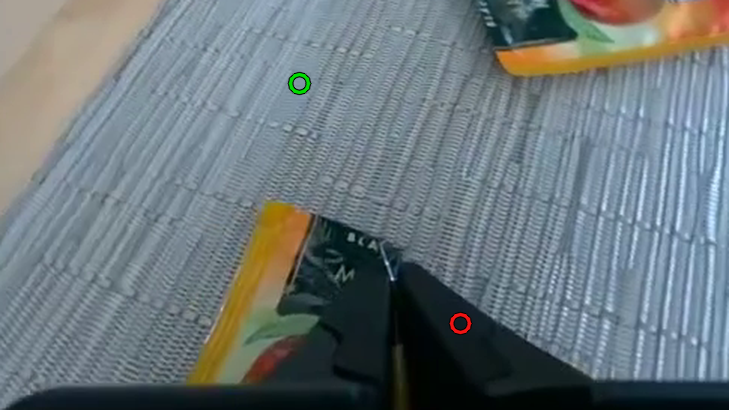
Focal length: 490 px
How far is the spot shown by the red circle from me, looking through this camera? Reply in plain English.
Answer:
It's 8 cm away.
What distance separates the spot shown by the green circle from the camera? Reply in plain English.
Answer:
Maybe 16 cm.
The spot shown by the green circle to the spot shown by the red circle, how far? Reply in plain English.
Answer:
Around 11 cm.
